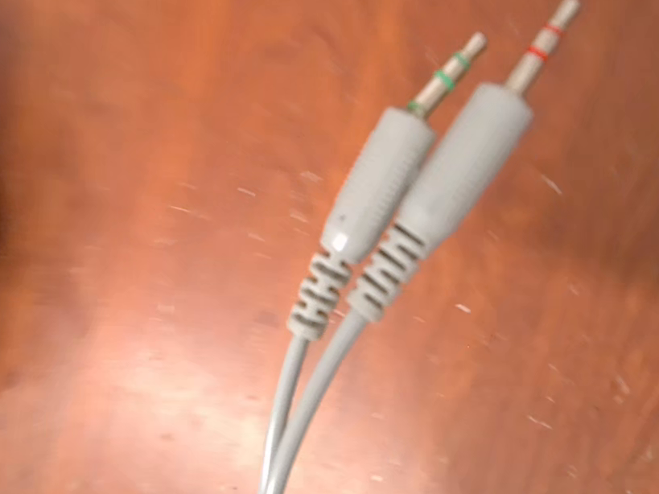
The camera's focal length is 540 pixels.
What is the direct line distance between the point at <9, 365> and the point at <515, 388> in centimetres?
approximately 21.4 cm

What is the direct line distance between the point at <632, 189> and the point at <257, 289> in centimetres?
approximately 12.0 cm

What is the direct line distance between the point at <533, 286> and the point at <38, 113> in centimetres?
approximately 20.2 cm

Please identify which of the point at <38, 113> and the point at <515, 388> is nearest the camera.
the point at <515, 388>

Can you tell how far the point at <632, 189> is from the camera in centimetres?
approximately 16.7 cm

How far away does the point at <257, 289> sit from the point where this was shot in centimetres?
approximately 19.9 cm

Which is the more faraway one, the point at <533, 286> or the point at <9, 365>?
the point at <9, 365>

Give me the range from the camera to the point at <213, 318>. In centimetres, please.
approximately 20.5 cm

